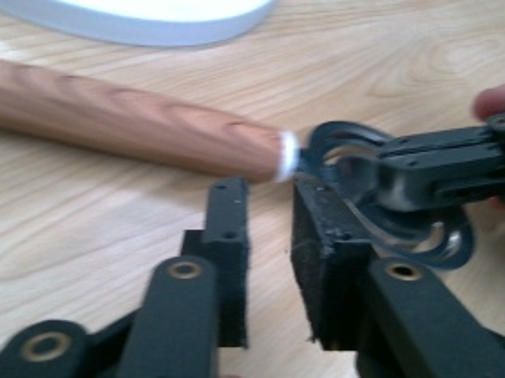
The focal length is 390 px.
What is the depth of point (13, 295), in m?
0.096
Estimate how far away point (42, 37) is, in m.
0.137
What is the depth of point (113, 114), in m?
0.112
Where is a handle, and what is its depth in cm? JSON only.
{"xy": [71, 105], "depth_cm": 10.9}
